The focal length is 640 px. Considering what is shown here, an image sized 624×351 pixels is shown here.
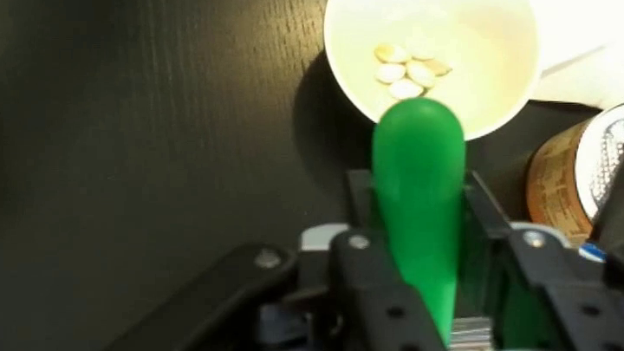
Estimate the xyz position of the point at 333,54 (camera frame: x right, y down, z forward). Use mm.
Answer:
(10, -60, 311)

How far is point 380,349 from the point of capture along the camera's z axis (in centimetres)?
9.1

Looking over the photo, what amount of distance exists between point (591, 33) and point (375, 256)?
335mm

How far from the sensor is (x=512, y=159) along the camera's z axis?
1.252 ft

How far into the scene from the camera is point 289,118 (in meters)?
0.37

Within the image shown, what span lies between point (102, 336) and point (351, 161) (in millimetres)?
167

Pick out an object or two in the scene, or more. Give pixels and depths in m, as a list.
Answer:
- round cream bowl [490, 17]: 0.345 m
- flat black desk [155, 87]: 0.366 m

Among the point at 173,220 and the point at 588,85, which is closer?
the point at 173,220

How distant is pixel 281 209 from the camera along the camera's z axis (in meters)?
0.36

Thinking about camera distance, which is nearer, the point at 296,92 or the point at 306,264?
the point at 306,264

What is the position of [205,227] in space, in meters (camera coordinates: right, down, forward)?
(-0.060, 0.029, 0.357)

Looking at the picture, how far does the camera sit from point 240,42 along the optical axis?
37.6cm

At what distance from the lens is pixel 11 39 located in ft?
1.19

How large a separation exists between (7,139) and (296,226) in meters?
0.17

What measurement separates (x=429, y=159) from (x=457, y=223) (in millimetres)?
19

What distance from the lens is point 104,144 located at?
35.9 centimetres

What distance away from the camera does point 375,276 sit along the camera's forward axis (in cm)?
11.2

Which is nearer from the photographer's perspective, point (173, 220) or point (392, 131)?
point (392, 131)
